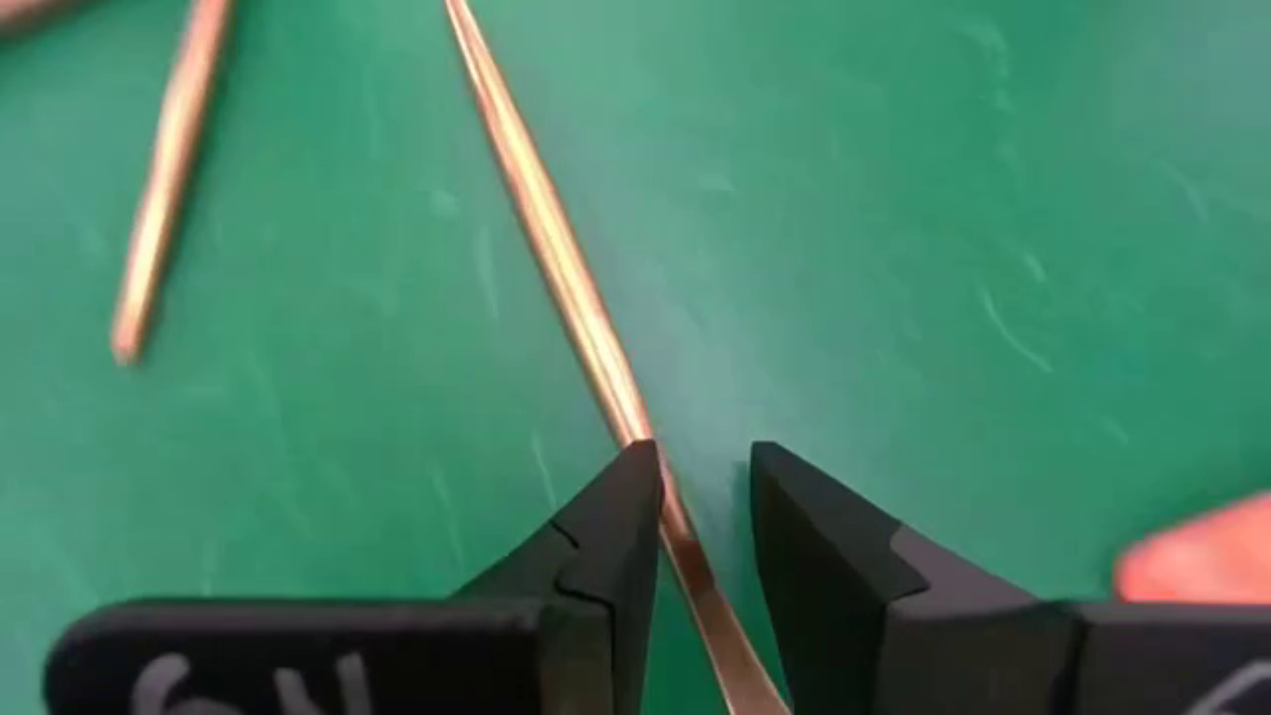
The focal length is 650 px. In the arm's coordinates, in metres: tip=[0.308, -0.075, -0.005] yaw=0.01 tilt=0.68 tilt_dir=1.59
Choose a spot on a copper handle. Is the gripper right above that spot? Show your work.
Copper handle: pixel (672, 521)
Spot straight below the gripper: (708, 469)
Offset right in the picture ≈ -0.006 m
Offset up in the picture ≈ -0.009 m
Picture right, in the arm's axes = (cos(yaw), sin(yaw)) = (cos(0.01), sin(0.01)) = (1.000, 0.010)
Picture up, in the arm's axes = (-sin(yaw), cos(yaw)) = (-0.010, 1.000)
Move = offset right × picture right + offset up × picture up = -0.006 × (1.000, 0.010) + (-0.009) × (-0.010, 1.000) = (-0.006, -0.009) m
Goal = tip + move = (0.308, -0.075) + (-0.006, -0.009) = (0.302, -0.084) m
Distance to move = √((-0.006)² + (-0.009)²) = 0.011 m
Lined up (within 0.02 m)? 0.011 < 0.02, so yes
